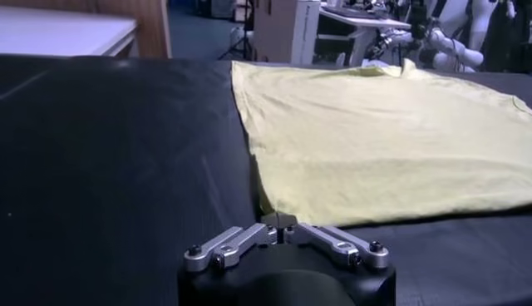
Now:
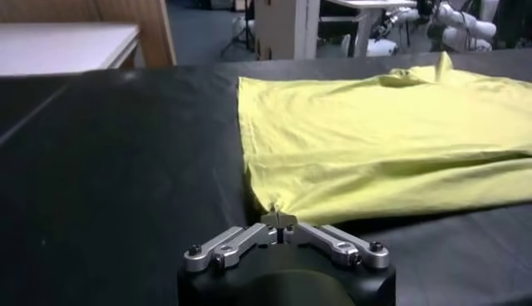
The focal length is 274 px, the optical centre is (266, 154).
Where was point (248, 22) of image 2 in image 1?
[246, 32]
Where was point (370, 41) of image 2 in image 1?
[364, 60]
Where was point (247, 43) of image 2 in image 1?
[244, 53]
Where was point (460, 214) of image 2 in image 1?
[456, 218]
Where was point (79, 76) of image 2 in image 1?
[68, 60]
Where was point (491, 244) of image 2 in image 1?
[487, 248]
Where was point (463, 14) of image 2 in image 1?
[453, 41]
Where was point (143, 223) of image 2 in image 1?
[124, 204]
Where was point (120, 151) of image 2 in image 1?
[106, 133]
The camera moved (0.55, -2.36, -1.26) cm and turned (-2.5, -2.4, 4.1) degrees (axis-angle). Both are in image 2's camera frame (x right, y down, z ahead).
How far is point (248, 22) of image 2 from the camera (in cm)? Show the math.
In image 1: (246, 32)
Lens distortion: small
With the camera's turn undone = (246, 32) rotated by (2.5, 2.4, -4.1) degrees = (248, 19)
Parallax in y = 19 - 22 = -3 px, too small to triangulate
Depth ≈ 349.9 cm
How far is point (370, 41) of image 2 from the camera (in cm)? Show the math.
In image 1: (364, 60)
Lens distortion: small
With the camera's turn undone = (364, 60) rotated by (2.5, 2.4, -4.1) degrees = (371, 37)
Parallax in y = 37 - 41 = -4 px, too small to triangulate
Depth ≈ 281.8 cm
